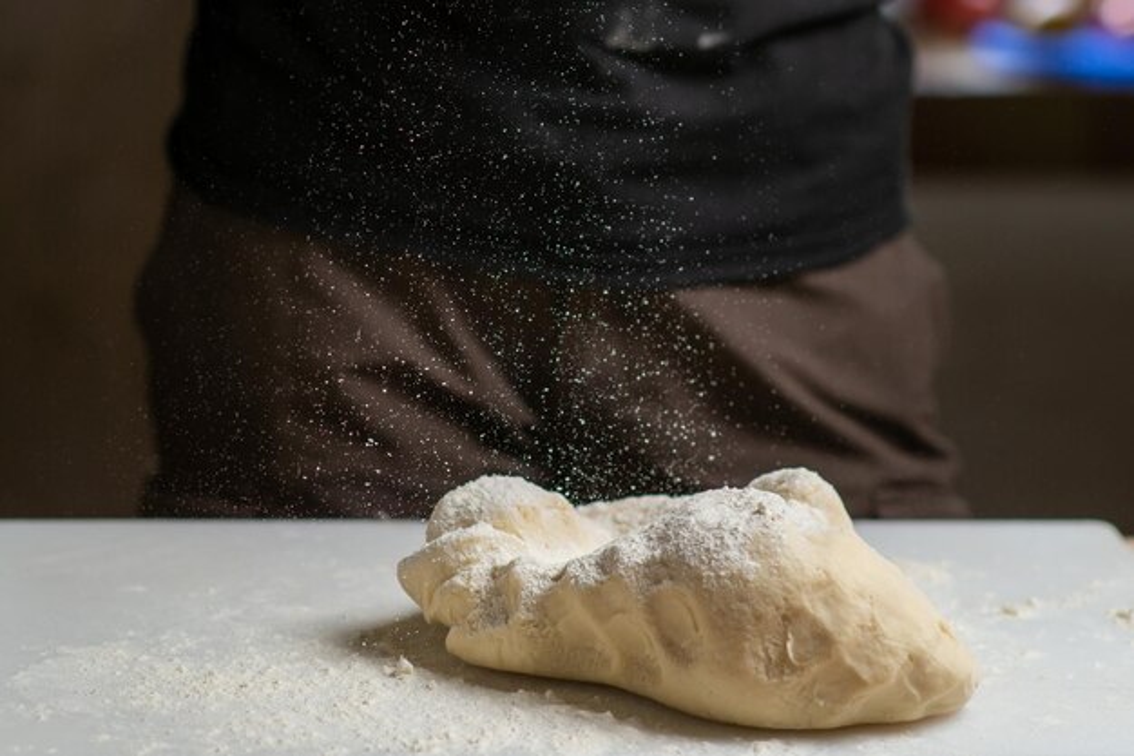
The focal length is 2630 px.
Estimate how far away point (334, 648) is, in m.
1.105
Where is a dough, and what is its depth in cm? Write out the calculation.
Position in the image: (692, 600)
Edge pixels: (410, 557), (964, 649)
Span in the image = √((964 − 410)² + (649 − 557)²) = 562 px
True span ≈ 22.0 cm
Distance = focal length × true span ÷ span in the image = 2630 × 22.0 ÷ 562 = 103.0 cm
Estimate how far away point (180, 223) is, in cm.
132.1
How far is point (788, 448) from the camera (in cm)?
140.0
